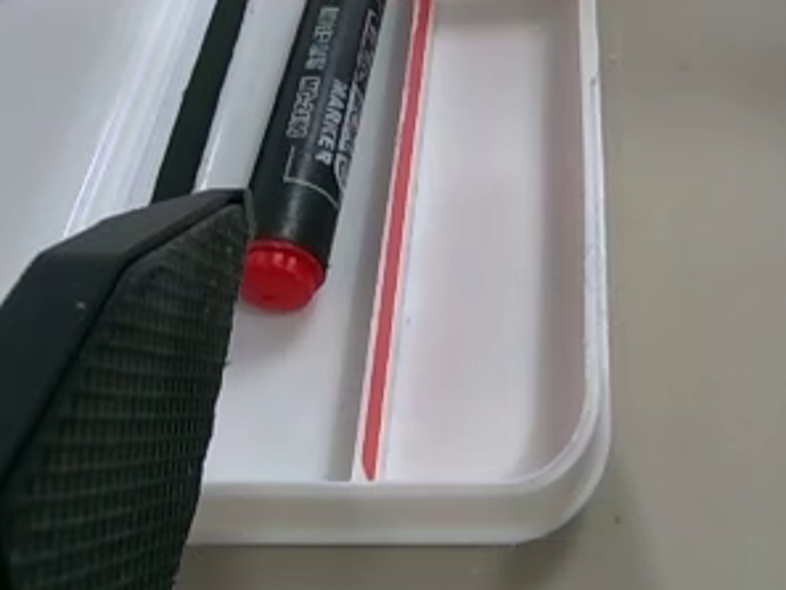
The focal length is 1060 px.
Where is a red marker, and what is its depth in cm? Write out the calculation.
Location: (310, 99)
Edges: (281, 87), (364, 105)
Apparent size = sqrt((364 - 281)^2 + (105 - 87)^2) = 85 px
Real size ≈ 1.5 cm
Distance = focal length * real size / apparent size = 1060 * 1.5 / 85 = 18.7 cm
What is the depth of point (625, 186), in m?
0.189
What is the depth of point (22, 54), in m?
0.160
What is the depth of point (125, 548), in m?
0.072
